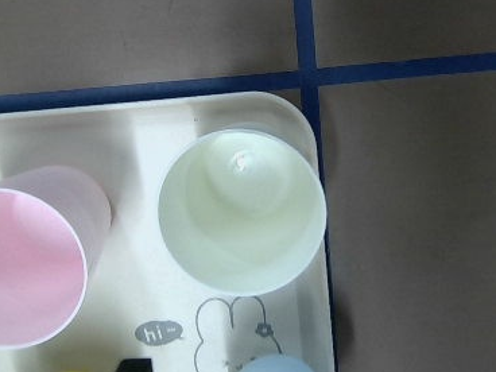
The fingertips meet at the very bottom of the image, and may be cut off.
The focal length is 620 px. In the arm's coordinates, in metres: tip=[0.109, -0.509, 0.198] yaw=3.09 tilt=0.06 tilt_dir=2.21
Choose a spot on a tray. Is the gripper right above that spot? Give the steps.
Tray: pixel (143, 310)
Going straight down, the gripper lands at: (318, 224)
Error right in the picture: about -0.101 m
Error up in the picture: about -0.072 m
Picture right, in the arm's axes = (cos(yaw), sin(yaw)) = (cos(3.09), sin(3.09)) = (-0.999, 0.052)
Picture up, in the arm's axes = (-sin(yaw), cos(yaw)) = (-0.052, -0.999)
Move = error right * picture right + error up * picture up = -0.101 * (-0.999, 0.052) + (-0.072) * (-0.052, -0.999) = (0.105, 0.067) m
Target = tip + move = (0.109, -0.509) + (0.105, 0.067) = (0.214, -0.442) m
Distance to move = sqrt(0.105^2 + 0.067^2) = 0.125 m
Lined up (within 0.02 m)? 0.125 >= 0.02, so no
